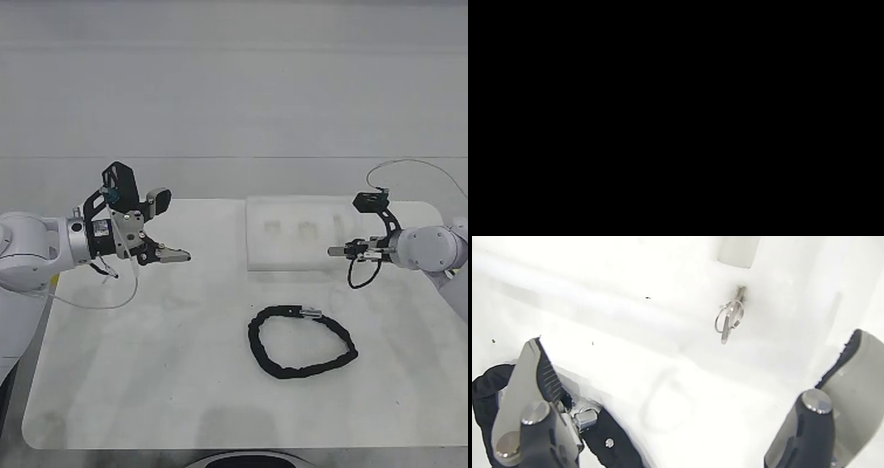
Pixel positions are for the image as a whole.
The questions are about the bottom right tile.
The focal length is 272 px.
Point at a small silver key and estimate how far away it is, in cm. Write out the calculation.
Location: (730, 313)
Edge pixels: (720, 335), (743, 286)
Apparent size = sqrt((743 - 720)^2 + (335 - 286)^2) = 54 px
Physical size ≈ 3.2 cm
Depth = focal length * physical size / apparent size = 272 * 3.2 / 54 = 16.1 cm
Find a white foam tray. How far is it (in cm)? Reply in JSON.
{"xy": [570, 263], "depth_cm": 19.3}
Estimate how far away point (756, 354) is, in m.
0.15
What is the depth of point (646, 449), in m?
0.25
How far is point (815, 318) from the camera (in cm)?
14.6
